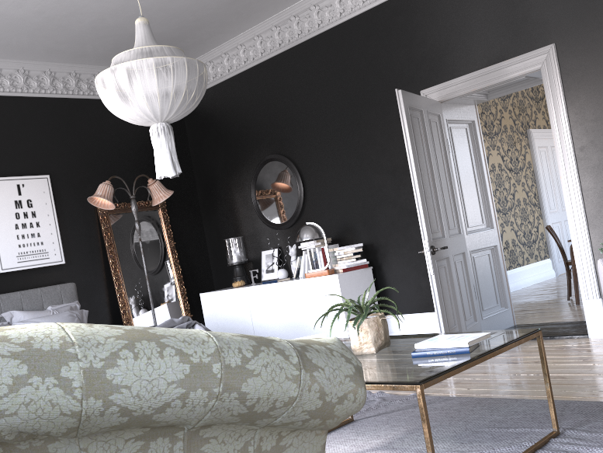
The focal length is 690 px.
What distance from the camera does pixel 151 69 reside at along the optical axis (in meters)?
4.55

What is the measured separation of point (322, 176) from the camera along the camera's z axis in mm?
7921

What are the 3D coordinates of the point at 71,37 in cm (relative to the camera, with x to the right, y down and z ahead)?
(-250, -205, 757)

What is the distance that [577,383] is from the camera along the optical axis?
4484mm

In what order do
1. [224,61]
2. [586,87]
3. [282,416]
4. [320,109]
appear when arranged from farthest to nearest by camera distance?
[224,61] > [320,109] > [586,87] > [282,416]

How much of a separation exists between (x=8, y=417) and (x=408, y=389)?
1914mm

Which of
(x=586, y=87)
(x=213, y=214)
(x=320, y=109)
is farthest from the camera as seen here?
(x=213, y=214)

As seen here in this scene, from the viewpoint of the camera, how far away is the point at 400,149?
7.13m

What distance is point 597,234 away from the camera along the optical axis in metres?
5.79

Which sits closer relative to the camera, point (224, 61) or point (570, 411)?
point (570, 411)

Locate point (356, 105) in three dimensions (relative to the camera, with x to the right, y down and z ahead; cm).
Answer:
(59, -130, 747)

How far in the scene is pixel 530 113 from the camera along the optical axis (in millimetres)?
11884

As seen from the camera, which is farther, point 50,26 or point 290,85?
point 290,85

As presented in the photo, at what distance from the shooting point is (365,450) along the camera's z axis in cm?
384

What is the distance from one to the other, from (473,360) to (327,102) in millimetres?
5118

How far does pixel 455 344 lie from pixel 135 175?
6.50m

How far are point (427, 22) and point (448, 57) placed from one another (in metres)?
0.43

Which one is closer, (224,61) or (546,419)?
(546,419)

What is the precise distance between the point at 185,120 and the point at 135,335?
8.54 metres

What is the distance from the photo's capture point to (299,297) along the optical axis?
293 inches

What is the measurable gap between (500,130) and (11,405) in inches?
422

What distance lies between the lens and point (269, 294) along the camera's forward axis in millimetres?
7773

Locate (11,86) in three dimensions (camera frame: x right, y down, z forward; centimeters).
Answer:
(-331, -159, 792)
